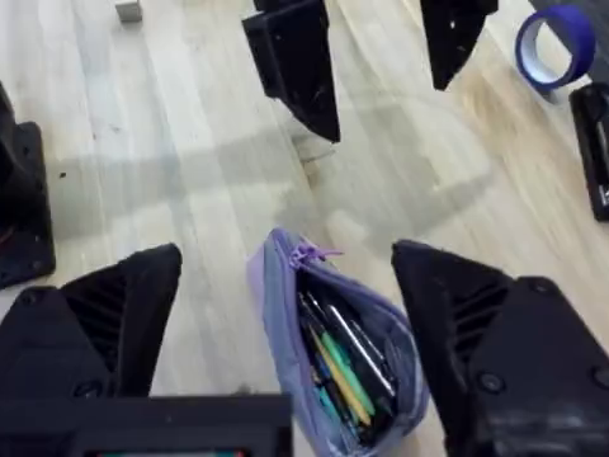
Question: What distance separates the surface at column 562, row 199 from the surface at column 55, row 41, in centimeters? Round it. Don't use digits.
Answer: sixty-eight centimetres

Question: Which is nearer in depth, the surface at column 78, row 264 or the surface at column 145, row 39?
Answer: the surface at column 78, row 264

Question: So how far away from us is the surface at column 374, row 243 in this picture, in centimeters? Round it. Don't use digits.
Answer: fifty-one centimetres

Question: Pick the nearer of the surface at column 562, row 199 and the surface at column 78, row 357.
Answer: the surface at column 78, row 357

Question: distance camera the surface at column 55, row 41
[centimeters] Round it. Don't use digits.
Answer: sixty-two centimetres

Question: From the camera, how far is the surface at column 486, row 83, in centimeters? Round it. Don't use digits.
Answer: sixty-one centimetres

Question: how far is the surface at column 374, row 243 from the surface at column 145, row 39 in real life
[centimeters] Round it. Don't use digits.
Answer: forty-two centimetres

